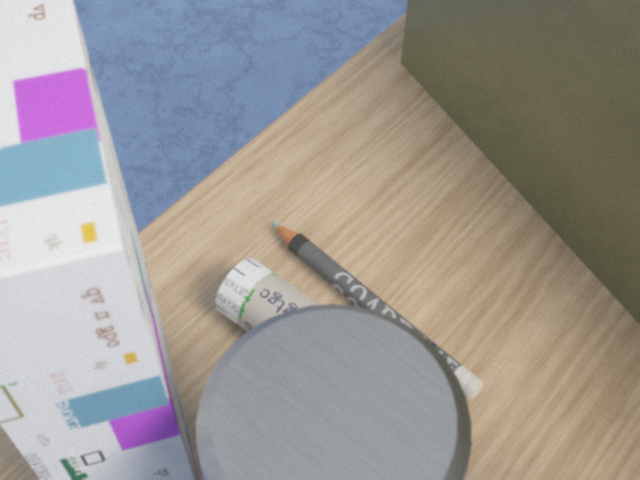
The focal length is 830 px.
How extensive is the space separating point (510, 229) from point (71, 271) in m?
0.26

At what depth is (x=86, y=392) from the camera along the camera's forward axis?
0.646 ft

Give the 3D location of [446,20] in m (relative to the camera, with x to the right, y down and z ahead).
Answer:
(0.059, -0.103, 0.392)

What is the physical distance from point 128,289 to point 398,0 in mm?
1441

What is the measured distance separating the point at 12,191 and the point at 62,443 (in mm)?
78

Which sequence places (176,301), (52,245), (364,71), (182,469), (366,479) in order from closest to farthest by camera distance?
(52,245), (366,479), (182,469), (176,301), (364,71)

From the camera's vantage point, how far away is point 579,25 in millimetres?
313

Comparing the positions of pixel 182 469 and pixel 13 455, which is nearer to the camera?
pixel 182 469

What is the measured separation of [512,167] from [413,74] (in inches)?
3.28

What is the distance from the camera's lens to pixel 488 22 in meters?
0.36

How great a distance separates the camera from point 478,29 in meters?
0.37

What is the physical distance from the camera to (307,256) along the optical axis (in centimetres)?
36.3

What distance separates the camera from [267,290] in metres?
0.33

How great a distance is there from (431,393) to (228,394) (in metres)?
0.05

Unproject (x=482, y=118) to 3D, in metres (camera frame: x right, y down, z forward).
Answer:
(0.078, -0.058, 0.399)

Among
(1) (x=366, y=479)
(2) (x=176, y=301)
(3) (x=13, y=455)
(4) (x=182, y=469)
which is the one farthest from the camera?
(2) (x=176, y=301)

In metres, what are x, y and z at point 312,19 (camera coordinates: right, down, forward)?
(-0.013, -0.395, 1.493)

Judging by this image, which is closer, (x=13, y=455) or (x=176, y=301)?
(x=13, y=455)

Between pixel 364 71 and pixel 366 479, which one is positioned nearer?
pixel 366 479

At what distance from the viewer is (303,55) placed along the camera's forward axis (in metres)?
1.44

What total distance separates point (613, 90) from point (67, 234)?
0.22 meters

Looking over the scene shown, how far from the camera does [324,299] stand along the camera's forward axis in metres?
0.36

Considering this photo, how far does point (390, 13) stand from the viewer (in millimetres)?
1505
